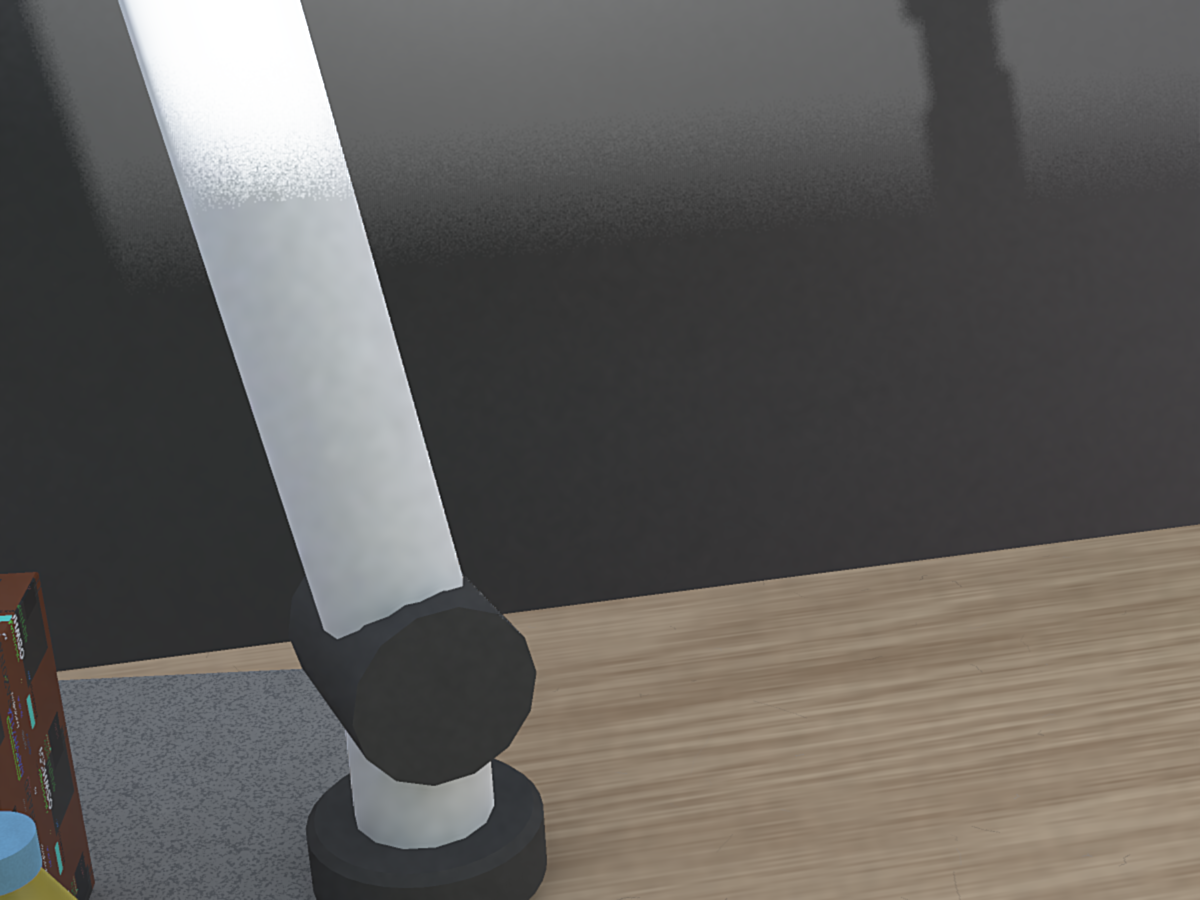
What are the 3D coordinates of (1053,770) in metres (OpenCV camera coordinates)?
(0.213, 0.150, 0.865)

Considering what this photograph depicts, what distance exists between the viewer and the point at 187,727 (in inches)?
36.86

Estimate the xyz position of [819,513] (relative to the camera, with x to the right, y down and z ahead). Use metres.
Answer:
(0.172, 0.050, 1.445)

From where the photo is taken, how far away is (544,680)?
96.5cm

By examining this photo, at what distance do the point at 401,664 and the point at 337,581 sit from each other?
41 mm

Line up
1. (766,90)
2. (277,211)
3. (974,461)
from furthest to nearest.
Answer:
(974,461)
(766,90)
(277,211)

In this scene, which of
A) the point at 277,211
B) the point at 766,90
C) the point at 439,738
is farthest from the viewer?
the point at 766,90

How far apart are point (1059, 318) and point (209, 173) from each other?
920 mm

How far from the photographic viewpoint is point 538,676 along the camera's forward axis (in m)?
0.97

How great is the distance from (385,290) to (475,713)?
0.62 metres

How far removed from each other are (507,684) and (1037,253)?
79.0 cm

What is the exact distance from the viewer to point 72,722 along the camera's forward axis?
94.6 centimetres

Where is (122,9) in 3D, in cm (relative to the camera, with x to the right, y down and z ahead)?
(-16.4, -15.1, 63.2)

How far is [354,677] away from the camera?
71.5 cm

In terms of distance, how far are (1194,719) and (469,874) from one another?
376 mm

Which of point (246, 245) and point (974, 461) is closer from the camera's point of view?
point (246, 245)

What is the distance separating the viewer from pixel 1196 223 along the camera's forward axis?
4.634ft

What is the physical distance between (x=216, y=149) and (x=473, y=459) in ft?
2.44

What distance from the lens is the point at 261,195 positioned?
64.4 cm

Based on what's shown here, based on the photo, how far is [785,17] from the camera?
1.29 m

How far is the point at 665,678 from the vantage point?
961 millimetres
